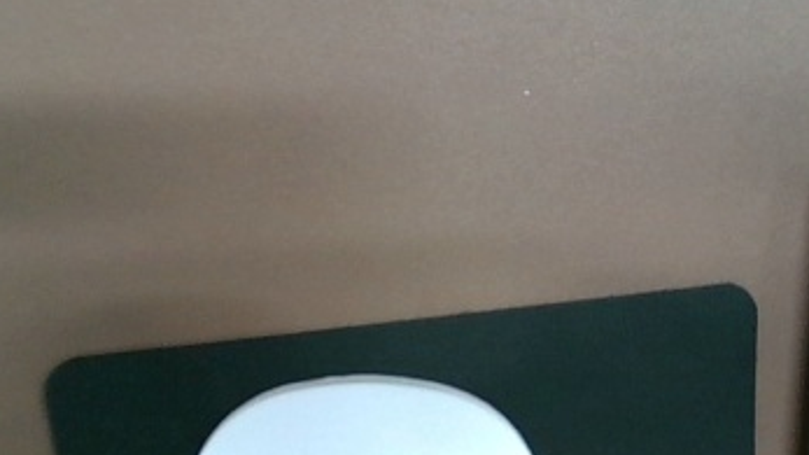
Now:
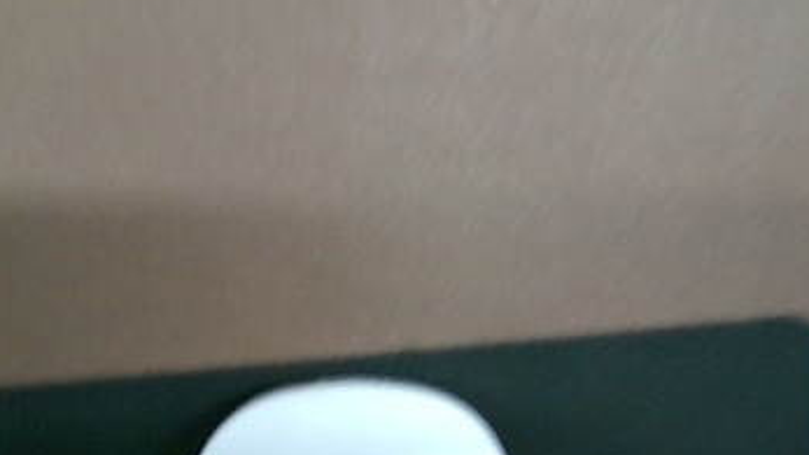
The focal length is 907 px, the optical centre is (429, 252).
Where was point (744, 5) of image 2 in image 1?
[695, 88]
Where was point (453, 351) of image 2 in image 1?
[498, 321]
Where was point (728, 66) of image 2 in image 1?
[683, 130]
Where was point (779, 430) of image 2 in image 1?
[721, 368]
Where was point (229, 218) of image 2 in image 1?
[356, 245]
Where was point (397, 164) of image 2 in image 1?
[460, 207]
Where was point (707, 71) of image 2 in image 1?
[668, 134]
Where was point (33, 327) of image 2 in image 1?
[243, 314]
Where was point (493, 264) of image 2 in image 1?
[523, 266]
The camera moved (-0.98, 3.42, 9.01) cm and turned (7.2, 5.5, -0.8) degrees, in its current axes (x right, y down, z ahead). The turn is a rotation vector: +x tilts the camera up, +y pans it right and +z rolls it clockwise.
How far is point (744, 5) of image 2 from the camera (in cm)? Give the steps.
Same point in image 1: (695, 88)
Lens distortion: small
Corrected for the turn = (695, 88) rotated by (-7.2, -5.5, 0.8) degrees = (601, 209)
Disparity in y = 209 − 5 = 204 px
Pixels from centre = 209 − 252 = -43 px
Depth = (focal length × move down − pixels from centre × move ahead) ÷ disparity = (907 × 3.42 − (-43) × 9.01) ÷ 204 = (3101.94 − (-387.43)) ÷ 204 = 3489.37 ÷ 204 = 17.1 cm
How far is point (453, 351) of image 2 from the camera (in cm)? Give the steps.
Same point in image 1: (498, 321)
Lens distortion: small
Corrected for the turn = (498, 321) rotated by (-7.2, -5.5, 0.8) degrees = (409, 437)
Disparity in y = 437 − 351 = 86 px
Pixels from centre = 437 − 252 = 185 px
Depth = (focal length × move down − pixels from centre × move ahead) ÷ disparity = (907 × 3.42 − 185 × 9.01) ÷ 86 = (3101.94 − 1666.85) ÷ 86 = 1435.09 ÷ 86 = 16.7 cm
